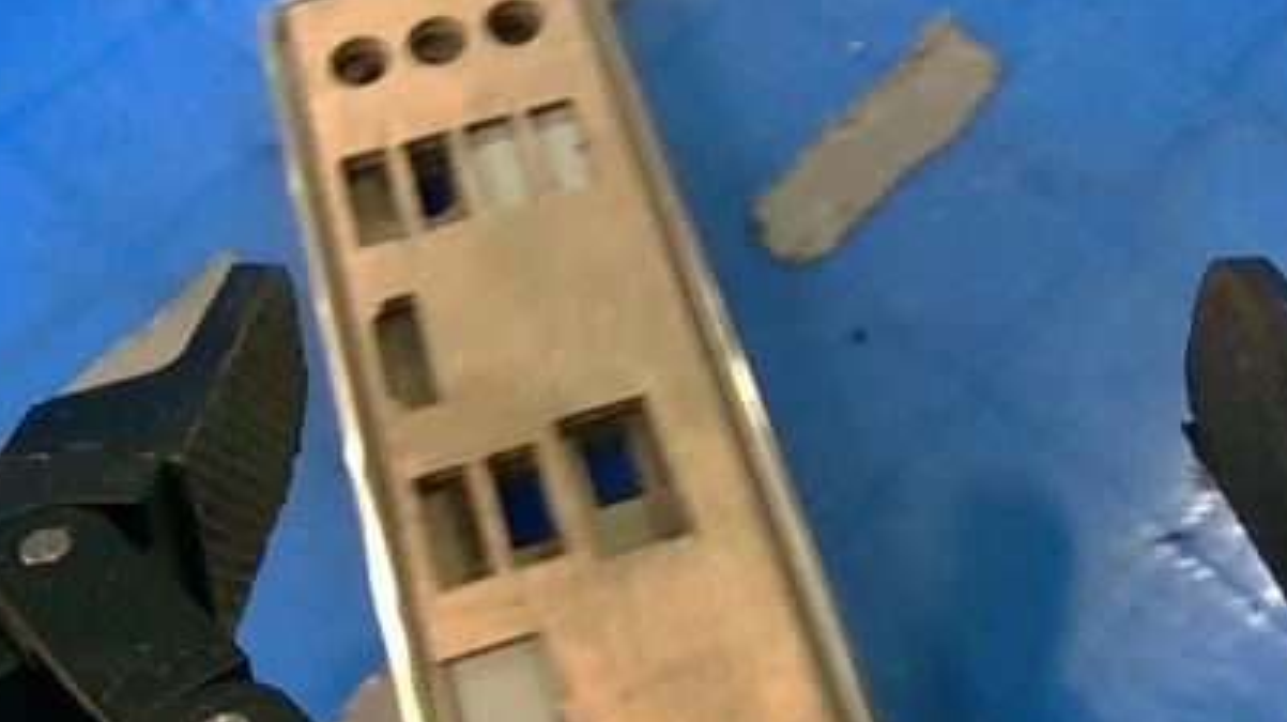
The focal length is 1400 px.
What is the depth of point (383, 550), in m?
0.155
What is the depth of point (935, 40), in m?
0.208
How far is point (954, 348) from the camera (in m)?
0.183
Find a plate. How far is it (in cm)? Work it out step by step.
Position in the image: (553, 393)
Endpoints: (353, 489), (755, 388)
Span in pixels = sqrt((755 - 353)^2 + (489 - 388)^2) = 414 px
Physical span ≈ 4.7 cm
Depth = focal length * physical span / span in pixels = 1400 * 4.7 / 414 = 15.9 cm
